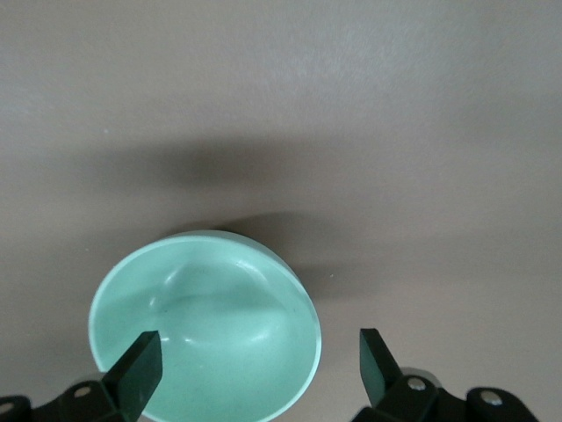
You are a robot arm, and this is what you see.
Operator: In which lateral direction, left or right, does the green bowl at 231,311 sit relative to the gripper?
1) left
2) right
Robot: 1
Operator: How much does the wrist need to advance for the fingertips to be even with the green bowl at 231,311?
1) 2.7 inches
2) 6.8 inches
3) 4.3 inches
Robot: 1
